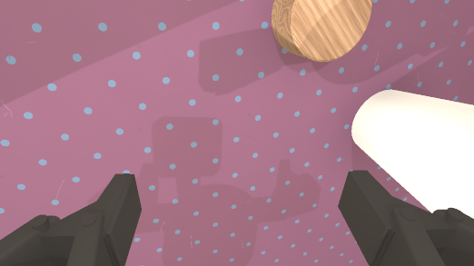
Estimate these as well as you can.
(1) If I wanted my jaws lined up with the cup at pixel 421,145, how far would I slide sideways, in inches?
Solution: It comes to 4.2 inches to the right.
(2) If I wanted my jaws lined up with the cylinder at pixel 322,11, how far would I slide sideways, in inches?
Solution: It comes to 1.8 inches to the right.
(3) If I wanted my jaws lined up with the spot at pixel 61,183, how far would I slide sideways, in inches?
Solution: It comes to 4.3 inches to the left.
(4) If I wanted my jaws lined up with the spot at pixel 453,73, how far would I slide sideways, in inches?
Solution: It comes to 7.3 inches to the right.
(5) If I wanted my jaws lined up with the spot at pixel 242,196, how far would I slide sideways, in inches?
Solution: It comes to 0.4 inches to the right.
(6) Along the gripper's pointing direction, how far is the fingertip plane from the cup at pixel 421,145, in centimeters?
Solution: The cup at pixel 421,145 is 4.2 centimeters ahead.
